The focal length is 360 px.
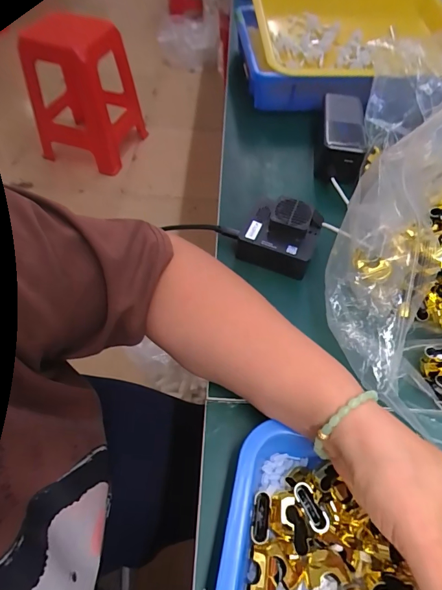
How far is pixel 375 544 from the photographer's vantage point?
0.759ft

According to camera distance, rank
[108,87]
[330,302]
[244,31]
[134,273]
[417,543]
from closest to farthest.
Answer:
[417,543] → [134,273] → [330,302] → [244,31] → [108,87]

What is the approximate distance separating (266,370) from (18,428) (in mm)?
161

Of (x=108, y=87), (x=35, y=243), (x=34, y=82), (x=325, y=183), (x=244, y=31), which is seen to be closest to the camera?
(x=35, y=243)

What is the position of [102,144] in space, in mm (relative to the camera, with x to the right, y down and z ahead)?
(-505, -640, 1533)

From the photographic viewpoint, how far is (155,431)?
573 mm

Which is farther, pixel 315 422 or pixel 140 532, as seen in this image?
pixel 140 532

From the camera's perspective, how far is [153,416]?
57.5 centimetres

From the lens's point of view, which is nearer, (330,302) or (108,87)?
(330,302)

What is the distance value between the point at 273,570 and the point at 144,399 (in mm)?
370

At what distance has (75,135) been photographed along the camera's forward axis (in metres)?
1.498

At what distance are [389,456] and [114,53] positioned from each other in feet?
5.596

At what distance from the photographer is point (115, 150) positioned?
1541 millimetres

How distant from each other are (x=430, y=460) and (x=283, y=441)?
0.357 ft

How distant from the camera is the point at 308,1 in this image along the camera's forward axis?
0.644 m

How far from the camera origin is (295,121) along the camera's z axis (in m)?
0.555

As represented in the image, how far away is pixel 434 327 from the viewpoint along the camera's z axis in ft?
1.077

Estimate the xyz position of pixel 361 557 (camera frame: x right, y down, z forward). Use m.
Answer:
(0.093, 0.174, 0.239)

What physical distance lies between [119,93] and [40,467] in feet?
5.649

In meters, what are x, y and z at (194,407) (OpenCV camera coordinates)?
(-0.042, 0.179, 0.576)

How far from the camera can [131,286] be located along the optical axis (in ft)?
0.885

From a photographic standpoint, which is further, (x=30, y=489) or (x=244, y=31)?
(x=244, y=31)

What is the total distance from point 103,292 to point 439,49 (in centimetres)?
51.9
